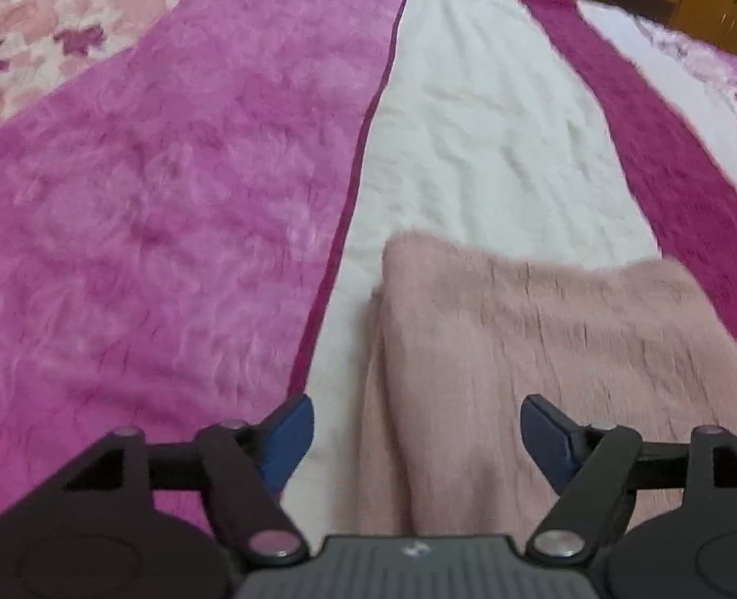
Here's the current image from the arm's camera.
Pixel <212, 304> — depth, in centimeters?
Answer: 27.8 cm.
Which one is closer up, pixel <653, 476> or the bedspread at <117, 222>?
Answer: Pixel <653, 476>.
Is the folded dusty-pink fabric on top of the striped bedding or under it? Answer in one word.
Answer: On
So is the folded dusty-pink knitted sweater at <541, 333> further from the camera than 13 cm, would you say? (yes/no)
Answer: Yes.
how far is the folded dusty-pink knitted sweater at <541, 333> from pixel <145, 564> in real life
Use centimeters.
Answer: 23.0 cm.
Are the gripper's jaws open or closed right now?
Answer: Wide open
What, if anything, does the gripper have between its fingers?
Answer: The gripper does not appear to be holding anything.
